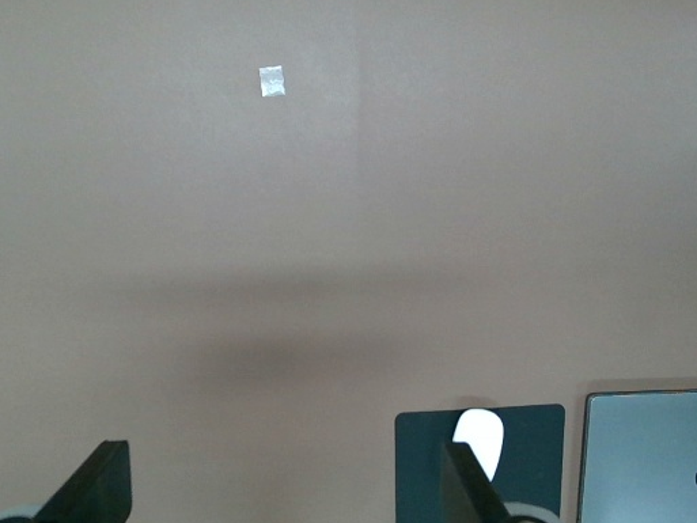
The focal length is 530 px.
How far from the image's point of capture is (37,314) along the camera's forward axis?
0.569m

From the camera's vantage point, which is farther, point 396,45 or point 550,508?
point 550,508

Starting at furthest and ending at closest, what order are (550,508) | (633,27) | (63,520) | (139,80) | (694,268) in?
(550,508)
(694,268)
(633,27)
(139,80)
(63,520)

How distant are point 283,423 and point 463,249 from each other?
0.291 m

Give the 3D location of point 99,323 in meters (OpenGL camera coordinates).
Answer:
(-0.280, -0.071, -0.578)

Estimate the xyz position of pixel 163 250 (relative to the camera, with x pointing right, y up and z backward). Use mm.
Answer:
(-204, 12, -570)

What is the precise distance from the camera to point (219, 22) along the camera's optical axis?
0.532m

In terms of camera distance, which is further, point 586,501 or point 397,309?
point 586,501

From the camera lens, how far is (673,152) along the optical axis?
0.603 meters

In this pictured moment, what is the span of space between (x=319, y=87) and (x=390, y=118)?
8.2 cm

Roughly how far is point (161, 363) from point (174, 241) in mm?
143

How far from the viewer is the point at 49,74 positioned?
0.525 m

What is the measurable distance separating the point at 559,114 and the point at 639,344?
0.290m

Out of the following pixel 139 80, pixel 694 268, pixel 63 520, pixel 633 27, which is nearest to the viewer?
pixel 63 520

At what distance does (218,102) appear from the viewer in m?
0.547

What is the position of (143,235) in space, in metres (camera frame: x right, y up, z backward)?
(-0.225, 0.028, -0.565)

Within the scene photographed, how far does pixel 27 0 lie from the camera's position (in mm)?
509

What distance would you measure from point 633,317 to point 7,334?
2.369ft

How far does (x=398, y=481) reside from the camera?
0.646m

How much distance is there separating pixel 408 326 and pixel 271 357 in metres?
0.162

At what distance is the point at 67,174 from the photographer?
1.789ft

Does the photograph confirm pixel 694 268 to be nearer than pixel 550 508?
Yes

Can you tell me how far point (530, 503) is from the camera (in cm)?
66.8
